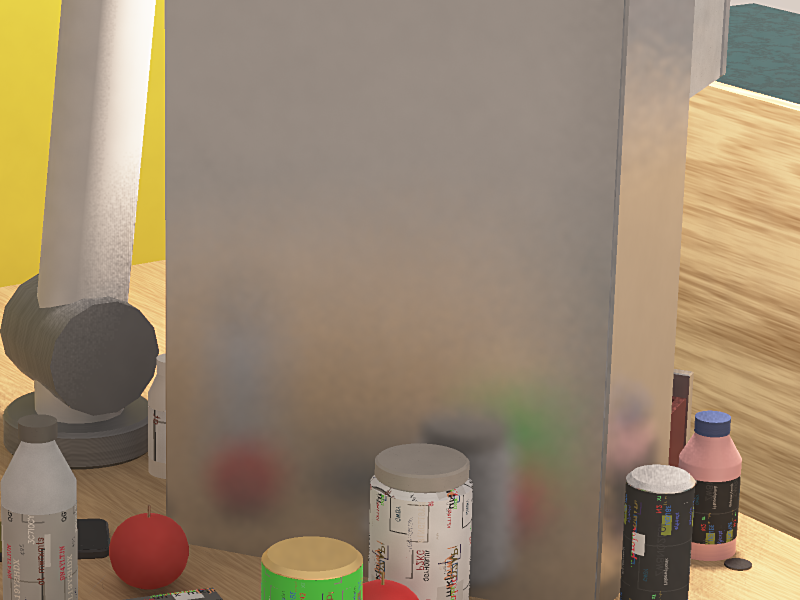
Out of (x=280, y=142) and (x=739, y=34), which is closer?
(x=280, y=142)

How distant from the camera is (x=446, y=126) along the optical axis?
200.3cm

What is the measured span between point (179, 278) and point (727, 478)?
1.586 ft

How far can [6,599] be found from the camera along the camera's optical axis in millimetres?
2024

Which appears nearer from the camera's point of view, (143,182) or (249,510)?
(249,510)

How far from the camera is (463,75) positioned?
1.986m

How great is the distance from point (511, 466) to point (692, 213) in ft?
2.375

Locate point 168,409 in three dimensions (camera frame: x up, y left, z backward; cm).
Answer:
(-9.1, 19.2, -216.7)

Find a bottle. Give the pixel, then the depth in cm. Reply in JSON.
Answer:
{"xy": [713, 486], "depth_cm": 216.7}

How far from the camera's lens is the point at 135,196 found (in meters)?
2.351

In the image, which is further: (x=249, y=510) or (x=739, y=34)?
(x=739, y=34)

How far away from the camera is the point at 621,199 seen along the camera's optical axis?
197.3 cm

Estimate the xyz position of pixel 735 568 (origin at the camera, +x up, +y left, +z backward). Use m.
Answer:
(-0.223, -0.279, -2.167)

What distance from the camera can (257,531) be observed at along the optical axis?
216.5cm

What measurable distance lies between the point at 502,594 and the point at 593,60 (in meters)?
0.445

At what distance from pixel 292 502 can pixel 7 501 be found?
259 millimetres

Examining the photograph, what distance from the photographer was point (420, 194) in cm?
202.6

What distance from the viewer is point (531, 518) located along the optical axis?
81.26 inches
